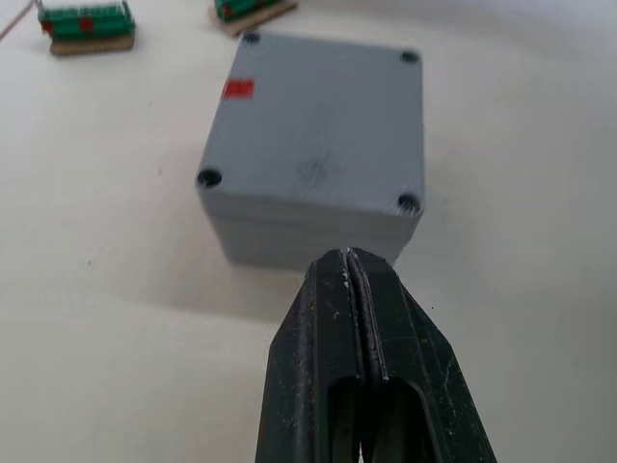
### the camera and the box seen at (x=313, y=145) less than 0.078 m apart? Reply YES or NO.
NO.

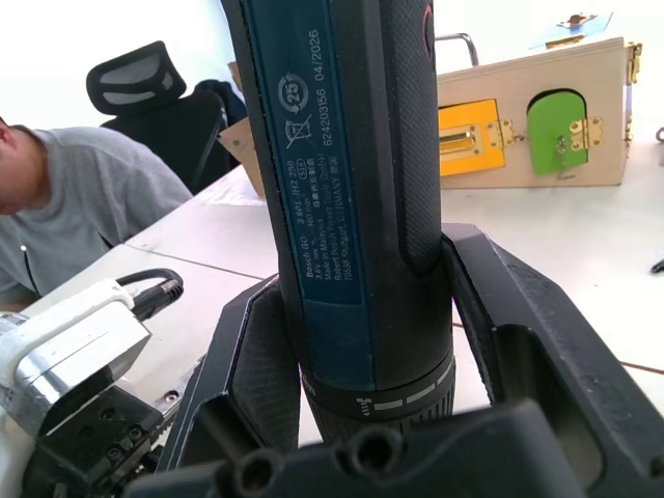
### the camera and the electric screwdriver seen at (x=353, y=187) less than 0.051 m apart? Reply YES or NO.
NO.

